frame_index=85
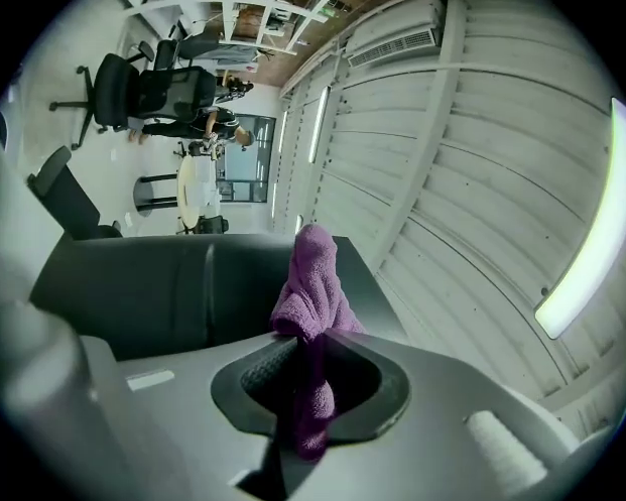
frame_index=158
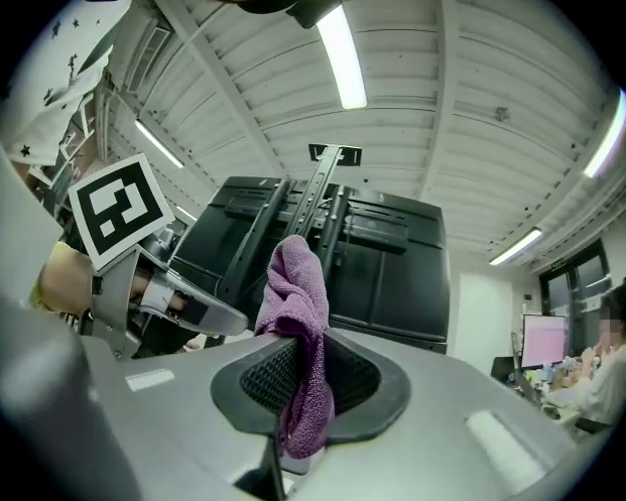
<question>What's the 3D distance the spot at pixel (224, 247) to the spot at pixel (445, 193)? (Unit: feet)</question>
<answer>8.2</answer>
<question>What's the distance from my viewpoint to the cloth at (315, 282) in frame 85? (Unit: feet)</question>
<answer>0.4</answer>
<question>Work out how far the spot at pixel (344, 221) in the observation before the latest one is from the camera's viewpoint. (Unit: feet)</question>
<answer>7.2</answer>
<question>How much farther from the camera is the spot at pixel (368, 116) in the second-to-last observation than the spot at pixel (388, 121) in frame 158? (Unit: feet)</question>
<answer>1.2</answer>
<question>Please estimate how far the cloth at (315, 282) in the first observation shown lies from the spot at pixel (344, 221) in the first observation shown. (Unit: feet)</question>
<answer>7.2</answer>
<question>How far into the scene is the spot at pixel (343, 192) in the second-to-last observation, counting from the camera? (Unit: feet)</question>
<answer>7.1</answer>
